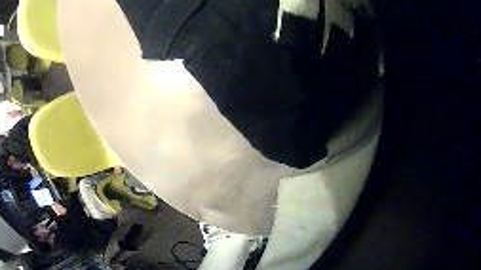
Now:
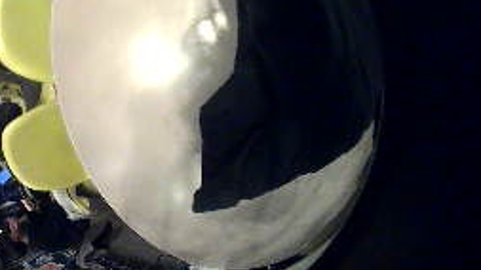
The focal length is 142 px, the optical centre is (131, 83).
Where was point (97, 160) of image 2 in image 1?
[87, 83]
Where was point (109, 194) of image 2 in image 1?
[98, 117]
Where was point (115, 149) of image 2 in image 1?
[94, 63]
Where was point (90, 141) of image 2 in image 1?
[82, 69]
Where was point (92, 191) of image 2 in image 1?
[121, 192]
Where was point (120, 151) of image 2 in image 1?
[97, 62]
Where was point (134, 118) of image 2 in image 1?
[100, 31]
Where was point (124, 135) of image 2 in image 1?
[97, 47]
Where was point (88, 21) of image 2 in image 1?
out of view
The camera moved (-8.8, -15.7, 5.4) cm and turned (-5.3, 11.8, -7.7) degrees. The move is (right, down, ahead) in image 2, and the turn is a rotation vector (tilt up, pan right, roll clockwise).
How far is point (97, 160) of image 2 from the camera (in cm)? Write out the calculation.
In image 1: (87, 83)
Lens distortion: too large to triangulate
Depth ~ 19.7 cm
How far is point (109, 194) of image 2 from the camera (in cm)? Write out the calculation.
In image 1: (98, 117)
Lens distortion: too large to triangulate
Depth ~ 19.9 cm
